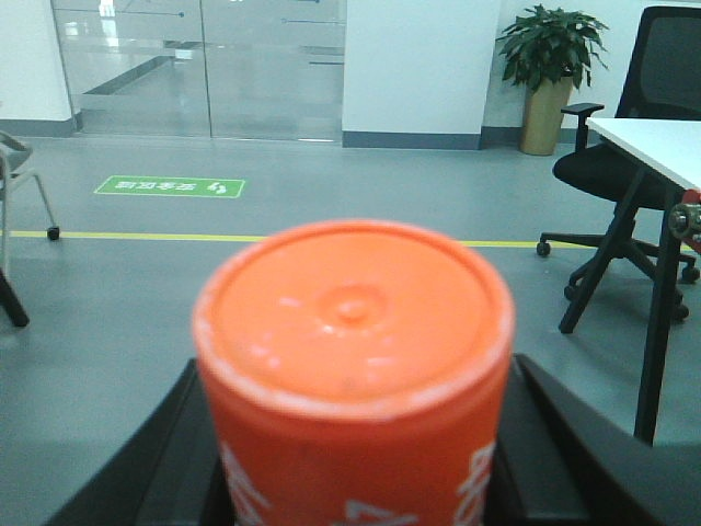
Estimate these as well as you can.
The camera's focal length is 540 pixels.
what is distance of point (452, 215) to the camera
about 2.75 m
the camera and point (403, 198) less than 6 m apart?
yes
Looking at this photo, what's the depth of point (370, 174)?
about 3.24 m
